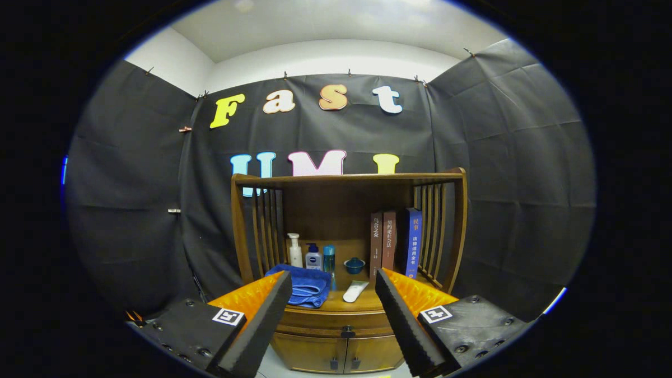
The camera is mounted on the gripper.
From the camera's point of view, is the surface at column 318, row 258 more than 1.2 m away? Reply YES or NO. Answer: NO.
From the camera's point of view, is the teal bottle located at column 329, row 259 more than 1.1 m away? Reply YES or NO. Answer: NO.
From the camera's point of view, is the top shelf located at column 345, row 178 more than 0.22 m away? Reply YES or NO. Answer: YES.
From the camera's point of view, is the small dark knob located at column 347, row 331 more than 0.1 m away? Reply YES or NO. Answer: YES.
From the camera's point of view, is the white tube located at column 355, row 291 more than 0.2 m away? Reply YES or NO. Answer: YES.
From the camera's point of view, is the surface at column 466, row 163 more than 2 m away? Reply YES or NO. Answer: NO.
